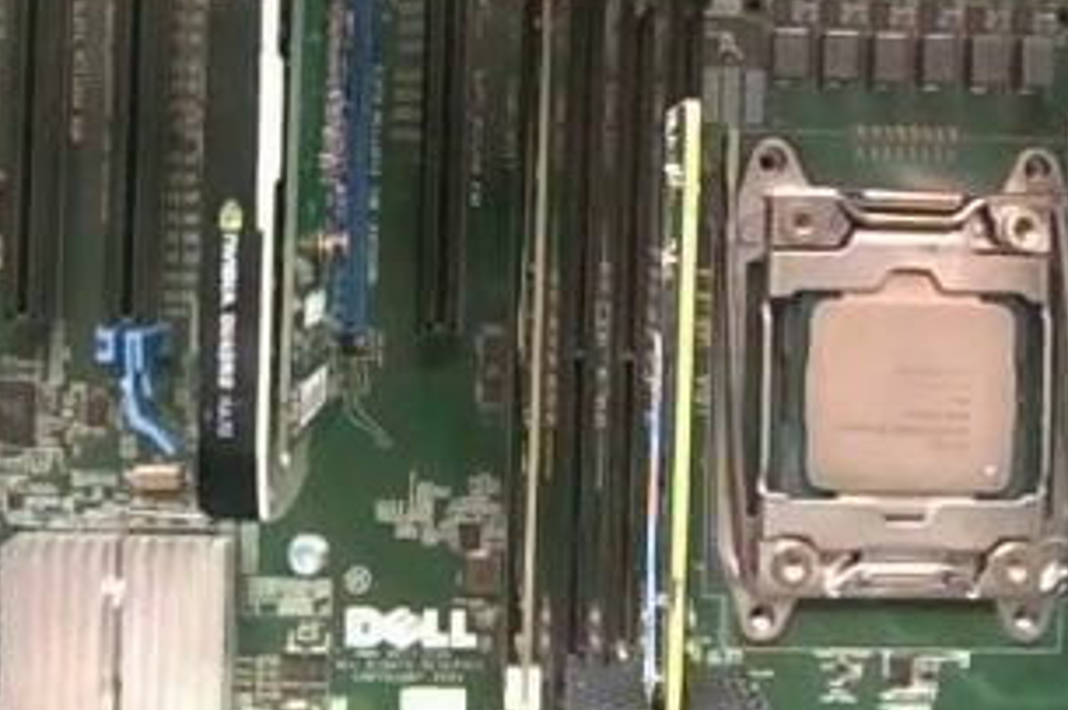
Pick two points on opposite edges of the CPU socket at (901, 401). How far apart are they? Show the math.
Physical span ~ 8.3 cm
Endpoints: (901, 194), (901, 599)
Span in pixels = 599 - 194 = 405 px
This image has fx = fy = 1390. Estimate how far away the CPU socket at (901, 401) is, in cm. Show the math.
Depth = focal length * physical span / span in pixels = 1390 * 8.3 / 405 = 28.5 cm
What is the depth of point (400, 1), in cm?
28.4
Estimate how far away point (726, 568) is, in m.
0.285
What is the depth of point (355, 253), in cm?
27.7
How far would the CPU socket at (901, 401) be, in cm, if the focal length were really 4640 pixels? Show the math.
Depth = focal length * physical span / span in pixels = 4640 * 8.3 / 405 = 95.1 cm
